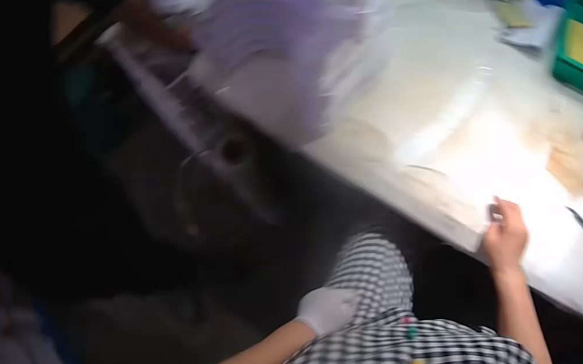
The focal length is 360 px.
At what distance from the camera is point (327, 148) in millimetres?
655

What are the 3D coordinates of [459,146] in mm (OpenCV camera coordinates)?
(307, -59, 599)

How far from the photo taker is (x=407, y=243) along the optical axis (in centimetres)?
172.8

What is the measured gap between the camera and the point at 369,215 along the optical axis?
154.2cm

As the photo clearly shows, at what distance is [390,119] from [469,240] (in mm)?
268

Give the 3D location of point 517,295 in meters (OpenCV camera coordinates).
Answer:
(0.318, 0.180, 0.425)

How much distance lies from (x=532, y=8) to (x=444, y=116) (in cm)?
44.7

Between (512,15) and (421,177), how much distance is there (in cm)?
50.6

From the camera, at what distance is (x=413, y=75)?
0.669m

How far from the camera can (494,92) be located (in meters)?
0.634

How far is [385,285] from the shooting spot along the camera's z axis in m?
0.605

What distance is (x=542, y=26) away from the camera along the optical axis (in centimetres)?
65.1

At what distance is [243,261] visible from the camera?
1403mm

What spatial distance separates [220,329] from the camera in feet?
4.379

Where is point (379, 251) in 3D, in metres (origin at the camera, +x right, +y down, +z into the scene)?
(0.158, 0.130, 0.633)
